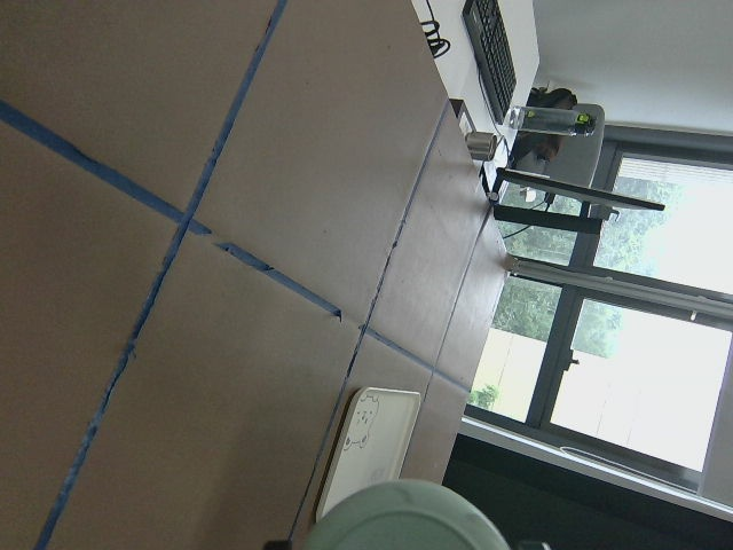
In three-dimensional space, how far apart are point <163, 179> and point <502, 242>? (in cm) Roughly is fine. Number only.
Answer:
113
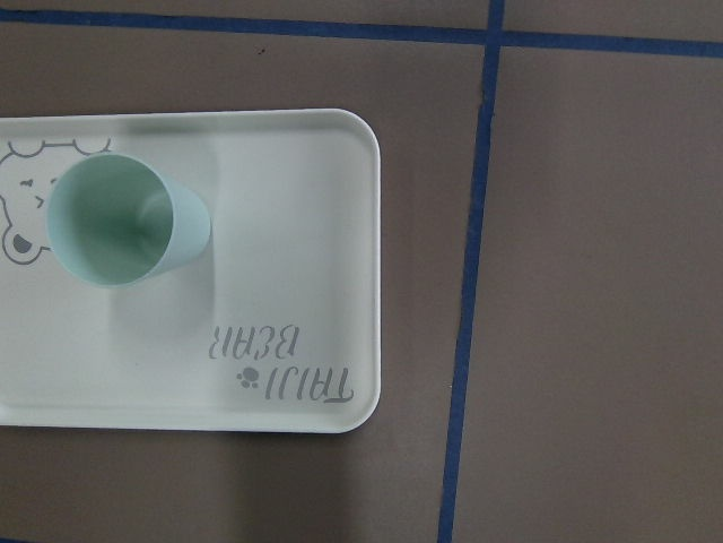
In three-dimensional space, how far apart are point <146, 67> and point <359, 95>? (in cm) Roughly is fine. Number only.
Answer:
15
